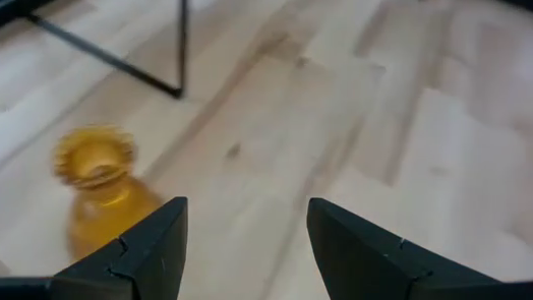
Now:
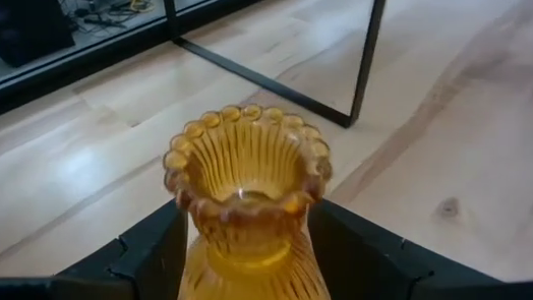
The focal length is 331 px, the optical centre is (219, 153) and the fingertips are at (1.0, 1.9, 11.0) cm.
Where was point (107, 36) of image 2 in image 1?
out of view
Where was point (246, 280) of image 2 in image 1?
[112, 211]
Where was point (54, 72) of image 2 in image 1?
out of view
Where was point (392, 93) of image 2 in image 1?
[209, 68]
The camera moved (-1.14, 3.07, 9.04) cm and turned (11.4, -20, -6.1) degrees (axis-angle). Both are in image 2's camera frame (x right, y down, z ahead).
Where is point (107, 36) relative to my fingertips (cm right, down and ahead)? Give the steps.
Match in image 1: out of view, so can't triangulate
Estimated depth ≈ 31.3 cm
Right of the camera ≈ -10.7 cm
Down from the camera ≈ -11.2 cm
From the fingertips = (right, down, depth) - fingertips = (-10.7, -11.2, 31.3) - (1.0, 1.9, 11.0) = (-11.7, -13.1, 20.3) cm
Would closing now pinch that exact spot? no
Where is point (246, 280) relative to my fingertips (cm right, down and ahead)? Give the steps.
Match in image 1: (112, 211)
Lens distortion: small, but there's too little parallax to triangulate reliably
Estimated depth ≈ 11.4 cm
Right of the camera = (x - centre x) · depth / focal length = (246 - 219) · 11.4 / 331 = 0.9 cm
Down from the camera = (y - centre y) · depth / focal length = (280 - 153) · 11.4 / 331 = 4.4 cm
From the fingertips = (right, down, depth) - fingertips = (0.9, 4.4, 11.4) - (1.0, 1.9, 11.0) = (-0.1, 2.5, 0.4) cm
Would closing now pinch that exact spot? no
